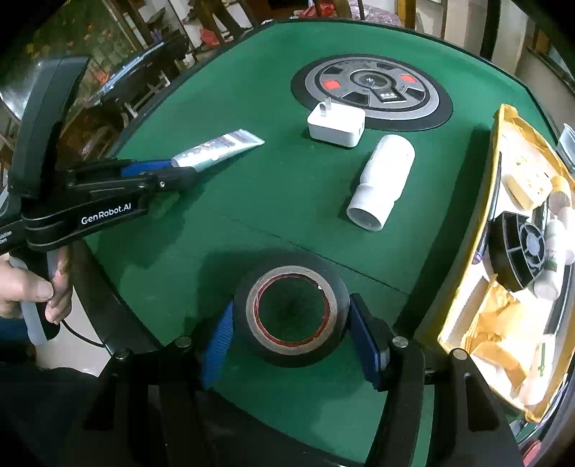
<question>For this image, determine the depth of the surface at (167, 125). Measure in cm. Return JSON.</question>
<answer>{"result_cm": 28.3}</answer>
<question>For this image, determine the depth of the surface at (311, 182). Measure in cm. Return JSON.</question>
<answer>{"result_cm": 18.4}</answer>
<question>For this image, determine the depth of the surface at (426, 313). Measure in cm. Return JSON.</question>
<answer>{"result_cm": 13.0}</answer>
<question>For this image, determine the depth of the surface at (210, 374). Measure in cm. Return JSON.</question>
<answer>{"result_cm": 6.5}</answer>
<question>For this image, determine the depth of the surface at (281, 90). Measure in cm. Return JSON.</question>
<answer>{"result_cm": 24.7}</answer>
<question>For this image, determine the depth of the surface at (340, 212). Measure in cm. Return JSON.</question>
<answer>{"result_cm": 16.9}</answer>
